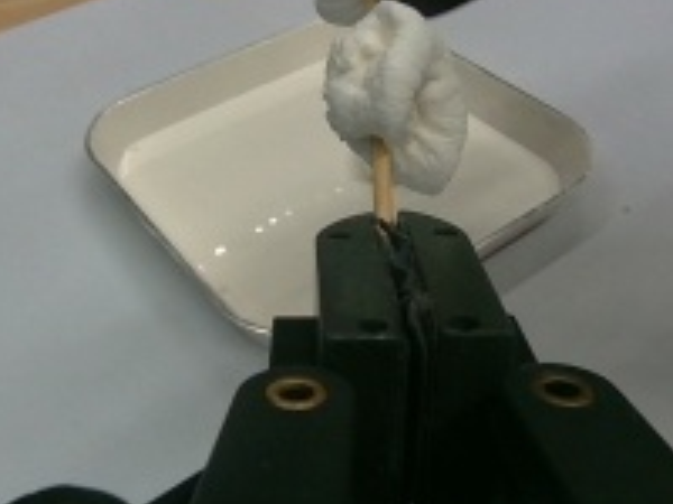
the spot at pixel 492,129 depth estimate: 30cm.
Distance (the spot at pixel 492,129, the spot at pixel 95,364): 18cm.
the spot at pixel 338,173 or the spot at pixel 156,290 in front: The spot at pixel 156,290.
the spot at pixel 304,381-the spot at pixel 634,220 closer to camera: The spot at pixel 304,381.
farther object (the spot at pixel 95,364 | the spot at pixel 600,448): The spot at pixel 95,364.
spatial distance the spot at pixel 304,381 to the spot at pixel 600,448: 3cm.
spatial distance the spot at pixel 634,220 to the spot at pixel 156,290: 17cm.
